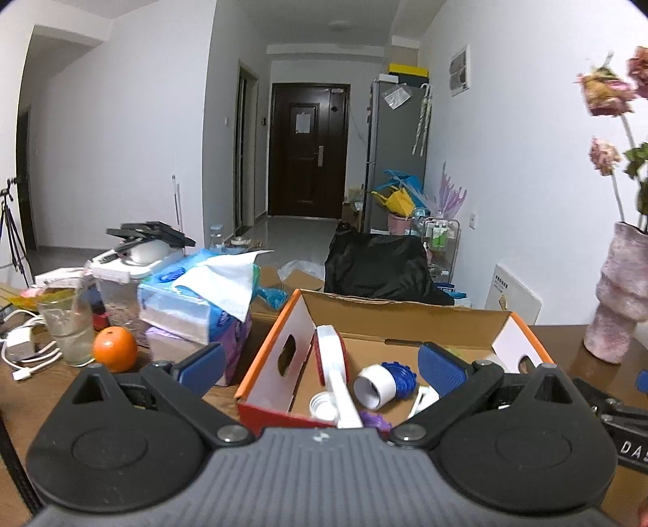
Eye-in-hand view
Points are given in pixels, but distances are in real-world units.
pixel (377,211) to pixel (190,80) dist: 214 cm.
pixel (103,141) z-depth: 222 cm.
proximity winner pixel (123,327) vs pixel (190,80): Pixel (123,327).
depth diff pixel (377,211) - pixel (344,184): -164 cm.
